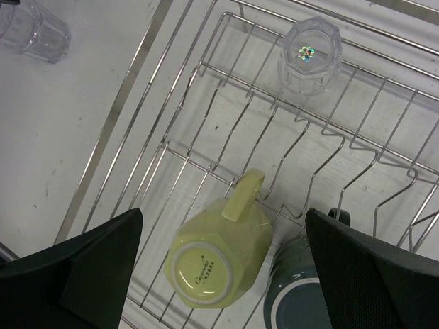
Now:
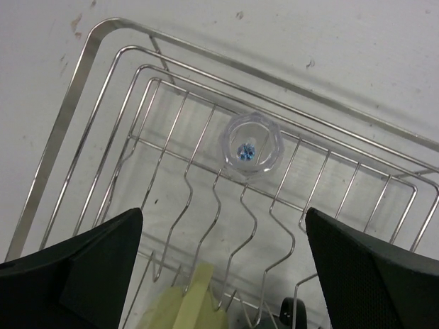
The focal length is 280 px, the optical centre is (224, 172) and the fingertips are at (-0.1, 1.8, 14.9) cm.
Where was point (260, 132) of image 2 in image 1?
[320, 43]
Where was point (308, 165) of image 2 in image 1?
[361, 98]
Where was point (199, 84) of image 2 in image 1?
[266, 10]
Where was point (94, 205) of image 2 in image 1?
[160, 129]
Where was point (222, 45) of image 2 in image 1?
out of view
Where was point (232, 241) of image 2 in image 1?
[281, 167]
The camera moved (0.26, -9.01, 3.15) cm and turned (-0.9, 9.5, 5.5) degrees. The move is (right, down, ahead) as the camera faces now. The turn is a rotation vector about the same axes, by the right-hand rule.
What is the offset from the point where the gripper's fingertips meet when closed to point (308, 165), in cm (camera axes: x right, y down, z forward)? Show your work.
In image 1: (361, 98)
Lens distortion: small
Corrected for the turn = (361, 98) rotated by (0.9, -9.5, -5.5) degrees = (301, 88)
Disparity in y = 88 - 165 = -77 px
Pixels from centre = 88 - 172 = -84 px
Depth = (focal length * move down - pixels from centre * move ahead) / disparity = (280 * (-9.01) - (-84) * 3.15) / (-77) = (-2522.8 - (-264.6)) / (-77) = -2258.2 / (-77) = 29.3 cm
Right of the camera = (x - centre x) * depth / focal length = (308 - 224) * 29.3 / 280 = 8.8 cm
Down from the camera = (y - centre y) * depth / focal length = (165 - 172) * 29.3 / 280 = -0.7 cm
From the fingertips = (right, down, depth) - fingertips = (8.8, -0.7, 29.3) - (-0.1, 1.8, 14.9) = (8.9, -2.5, 14.4) cm
Would the fingertips close on that exact spot? no
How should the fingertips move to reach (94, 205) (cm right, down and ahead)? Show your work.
In image 1: (160, 129)
Lens distortion: small
Corrected for the turn = (160, 129) rotated by (0.9, -9.5, -5.5) degrees = (104, 131)
Disparity in y = 131 - 205 = -74 px
Pixels from centre = 131 - 172 = -41 px
Depth = (focal length * move down - pixels from centre * move ahead) / disparity = (280 * (-9.01) - (-41) * 3.15) / (-74) = (-2522.8 - (-129.15)) / (-74) = -2393.65 / (-74) = 32.3 cm
Right of the camera = (x - centre x) * depth / focal length = (94 - 224) * 32.3 / 280 = -15.0 cm
Down from the camera = (y - centre y) * depth / focal length = (205 - 172) * 32.3 / 280 = 3.8 cm
From the fingertips = (right, down, depth) - fingertips = (-15.0, 3.8, 32.3) - (-0.1, 1.8, 14.9) = (-14.9, 2.0, 17.4) cm
Would the fingertips close on that exact spot? no
